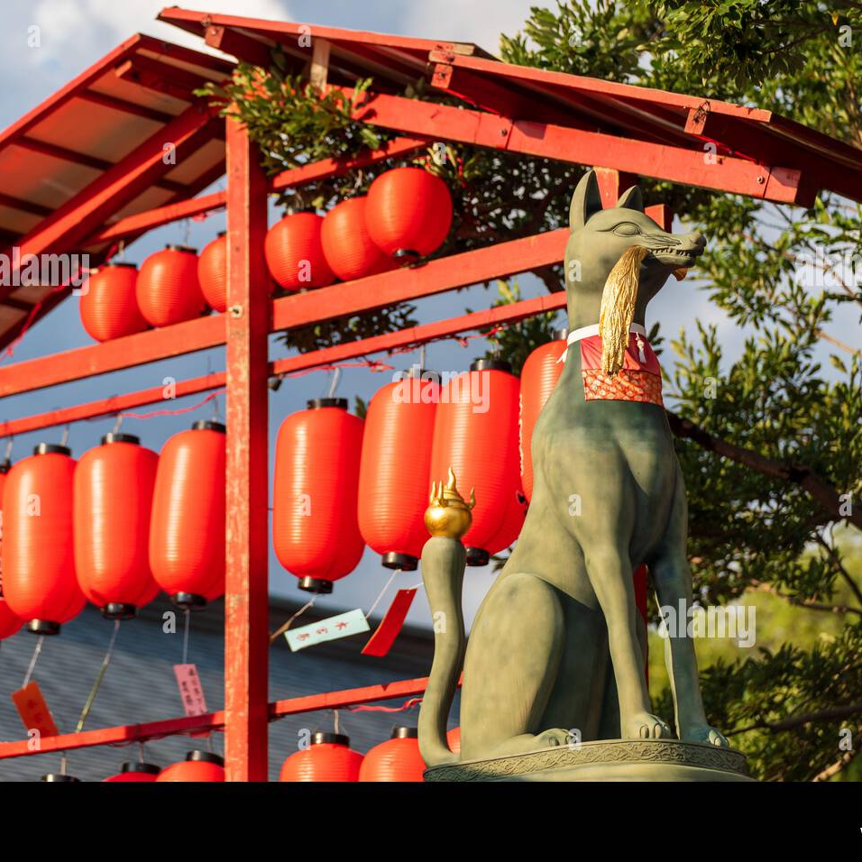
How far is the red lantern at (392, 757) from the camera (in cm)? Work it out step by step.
Edge pixels: (360, 765), (425, 765)
Physical size ≈ 30.2 cm
Apparent size = 425 - 360 = 65 px
Focal length ≈ 1650 px
Distance from the camera = focal length × physical size / apparent size = 1650 × 30.2 / 65 = 766.6 cm
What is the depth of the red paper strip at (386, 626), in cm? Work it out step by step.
Edge pixels: (414, 586), (371, 656)
Physical size ≈ 37.9 cm
Apparent size = √((414 - 371)² + (656 - 586)²) = 82 px
Distance from the camera = focal length × physical size / apparent size = 1650 × 37.9 / 82 = 762.6 cm
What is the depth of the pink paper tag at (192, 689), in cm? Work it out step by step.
Edge pixels: (183, 663), (197, 716)
Physical size ≈ 29.2 cm
Apparent size = √((197 - 183)² + (716 - 663)²) = 55 px
Distance from the camera = focal length × physical size / apparent size = 1650 × 29.2 / 55 = 876.0 cm
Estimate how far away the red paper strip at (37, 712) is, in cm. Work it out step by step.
Edge pixels: (22, 686), (45, 737)
Physical size ≈ 31.2 cm
Apparent size = √((45 - 22)² + (737 - 686)²) = 56 px
Distance from the camera = focal length × physical size / apparent size = 1650 × 31.2 / 56 = 919.3 cm
